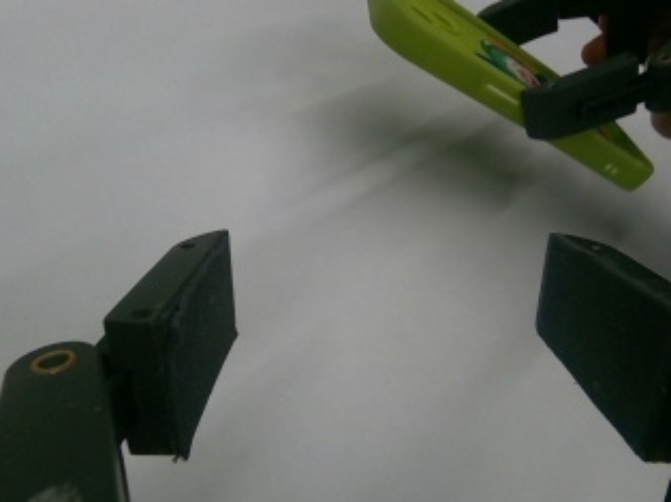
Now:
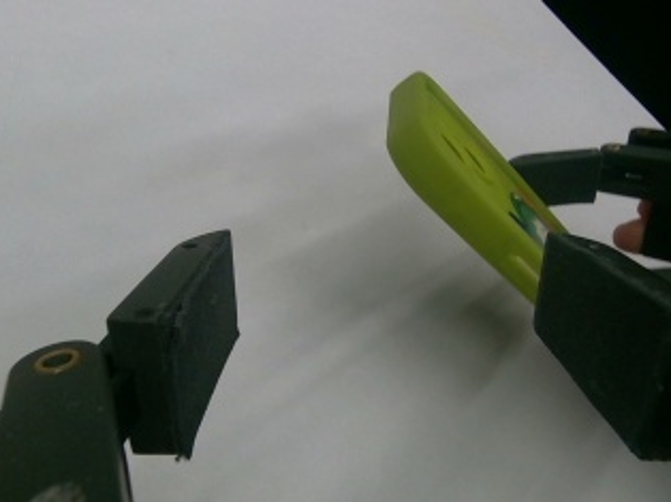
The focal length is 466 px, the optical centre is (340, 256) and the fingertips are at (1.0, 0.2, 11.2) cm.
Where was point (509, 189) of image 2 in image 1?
[479, 37]
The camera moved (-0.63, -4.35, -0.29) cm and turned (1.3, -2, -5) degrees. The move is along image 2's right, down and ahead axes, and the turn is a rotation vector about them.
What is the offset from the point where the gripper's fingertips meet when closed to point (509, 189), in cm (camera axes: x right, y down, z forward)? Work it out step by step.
In image 1: (479, 37)
Lens distortion: small
Corrected for the turn = (479, 37) rotated by (-1.3, 2, 5) degrees = (514, 61)
Disparity in y = 61 - 189 = -128 px
Pixels from centre = 61 - 256 = -195 px
Depth = (focal length · move down - pixels from centre · move ahead) / disparity = (466 · (-4.35) - (-195) · (-0.29)) / (-128) = (-2027.1 - 56.55) / (-128) = -2083.65 / (-128) = 16.3 cm
Right of the camera = (x - centre x) · depth / focal length = (509 - 340) · 16.3 / 466 = 5.9 cm
Down from the camera = (y - centre y) · depth / focal length = (189 - 256) · 16.3 / 466 = -2.3 cm
Offset = (right, down, depth) - fingertips = (5.9, -2.3, 16.3) - (1.0, 0.2, 11.2) = (4.9, -2.5, 5.1) cm
If I closed now, would that point be between the fingertips? no
